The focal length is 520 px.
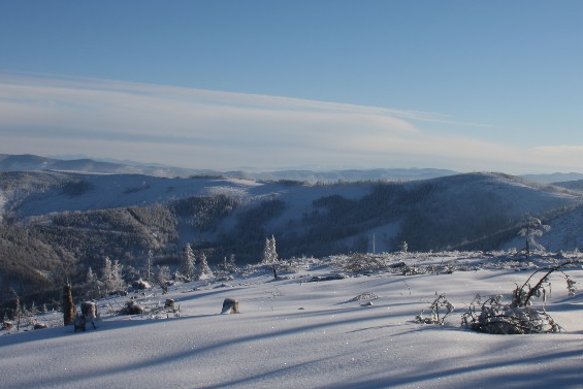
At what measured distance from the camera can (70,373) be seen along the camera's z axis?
4491mm

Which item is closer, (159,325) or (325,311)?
(159,325)

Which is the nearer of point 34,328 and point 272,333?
point 272,333

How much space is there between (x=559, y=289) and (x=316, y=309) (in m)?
4.69

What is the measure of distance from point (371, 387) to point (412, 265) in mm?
13392

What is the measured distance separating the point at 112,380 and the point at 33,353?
1.53m

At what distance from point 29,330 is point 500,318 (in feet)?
21.0

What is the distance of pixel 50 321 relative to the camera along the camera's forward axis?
986 cm

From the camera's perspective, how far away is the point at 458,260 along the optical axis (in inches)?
763

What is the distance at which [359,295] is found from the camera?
9194 millimetres

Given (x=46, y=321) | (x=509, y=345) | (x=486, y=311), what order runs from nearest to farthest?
(x=509, y=345) → (x=486, y=311) → (x=46, y=321)

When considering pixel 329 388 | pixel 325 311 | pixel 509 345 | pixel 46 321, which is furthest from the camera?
pixel 46 321

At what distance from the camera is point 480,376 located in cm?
385

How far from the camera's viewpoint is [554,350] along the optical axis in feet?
14.8

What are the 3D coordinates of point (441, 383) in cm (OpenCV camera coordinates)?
(103, 130, 374)

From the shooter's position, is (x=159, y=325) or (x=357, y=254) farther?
(x=357, y=254)

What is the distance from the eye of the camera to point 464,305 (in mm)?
7441

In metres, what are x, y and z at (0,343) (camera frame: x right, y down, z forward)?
(-3.49, 1.78, 6.28)

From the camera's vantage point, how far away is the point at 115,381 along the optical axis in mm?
4175

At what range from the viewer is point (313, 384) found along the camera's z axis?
12.6 ft

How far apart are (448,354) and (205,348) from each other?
85.6 inches

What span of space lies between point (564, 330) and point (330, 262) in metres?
15.8

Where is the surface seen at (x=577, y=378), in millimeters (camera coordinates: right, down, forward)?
(1995, 1279, 3792)
